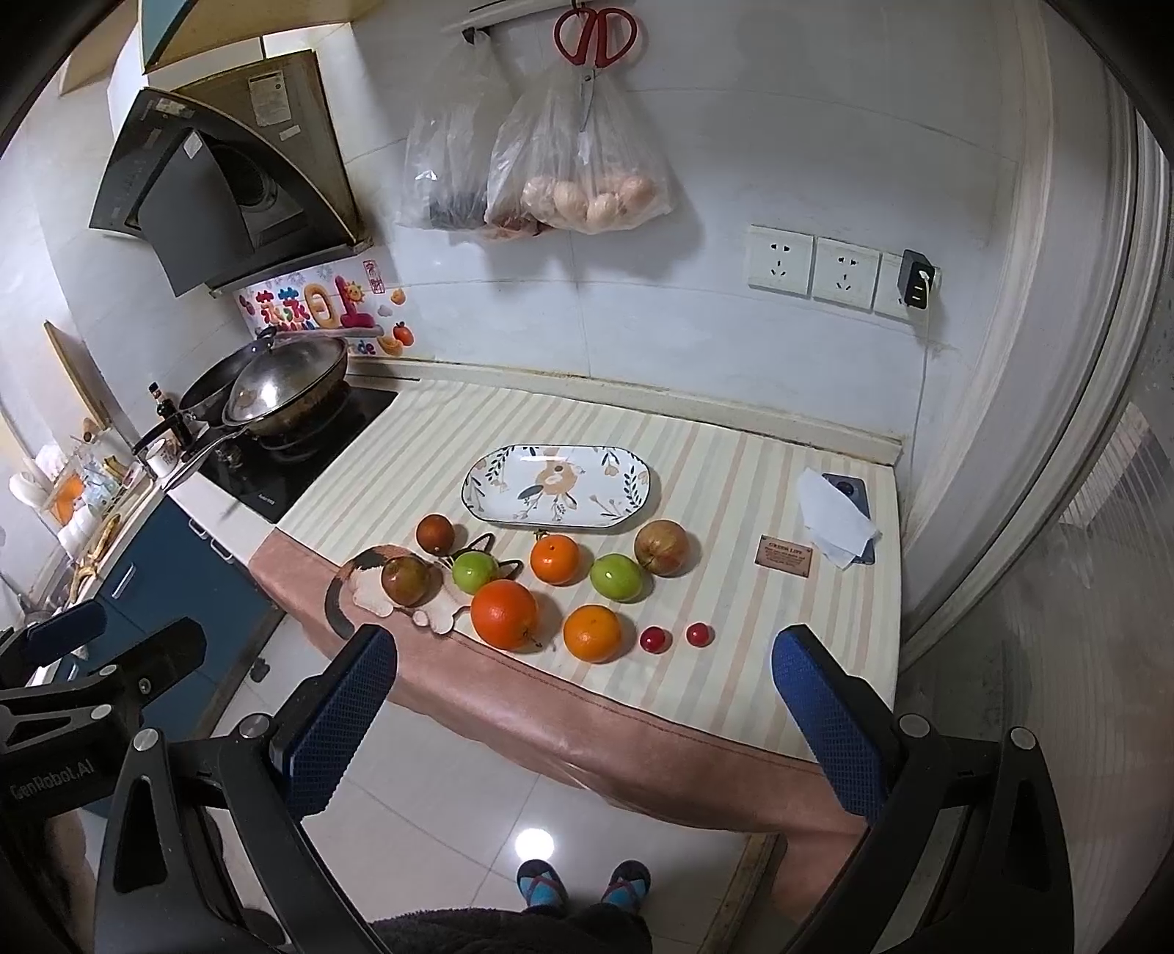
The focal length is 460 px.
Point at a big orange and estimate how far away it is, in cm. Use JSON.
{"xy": [505, 613], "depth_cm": 46.8}
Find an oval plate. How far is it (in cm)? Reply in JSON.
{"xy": [560, 484], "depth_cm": 66.5}
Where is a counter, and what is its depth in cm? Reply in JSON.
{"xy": [734, 469], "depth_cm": 65.2}
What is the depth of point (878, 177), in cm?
34.3
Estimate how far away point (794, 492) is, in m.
0.61
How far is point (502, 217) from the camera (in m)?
0.49
